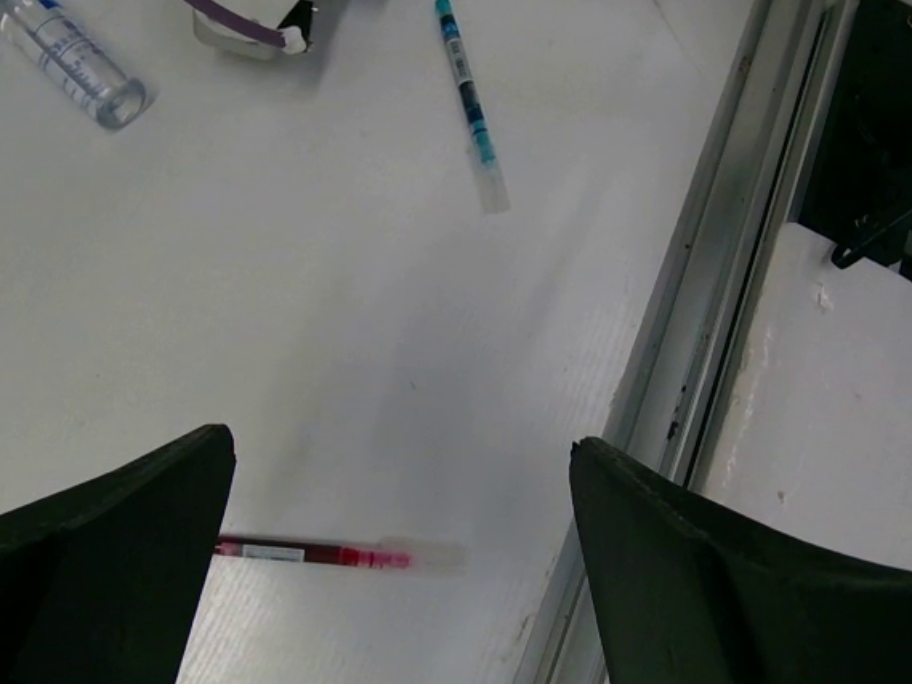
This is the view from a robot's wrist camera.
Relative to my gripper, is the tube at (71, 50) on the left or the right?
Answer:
left
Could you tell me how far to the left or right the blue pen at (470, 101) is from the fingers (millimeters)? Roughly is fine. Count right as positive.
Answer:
32
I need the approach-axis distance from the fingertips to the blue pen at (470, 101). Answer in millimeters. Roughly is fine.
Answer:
281
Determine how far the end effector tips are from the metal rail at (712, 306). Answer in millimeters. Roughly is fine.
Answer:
310
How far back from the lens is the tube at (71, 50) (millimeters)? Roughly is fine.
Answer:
316
